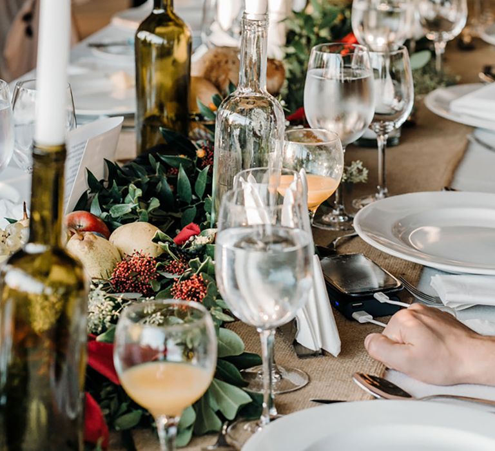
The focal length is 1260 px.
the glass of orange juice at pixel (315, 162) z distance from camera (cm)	145.4
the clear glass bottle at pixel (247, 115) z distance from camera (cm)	142.9
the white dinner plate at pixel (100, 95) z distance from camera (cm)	208.6
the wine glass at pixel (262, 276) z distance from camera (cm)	107.7
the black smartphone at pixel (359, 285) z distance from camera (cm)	137.8
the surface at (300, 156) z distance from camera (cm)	145.8
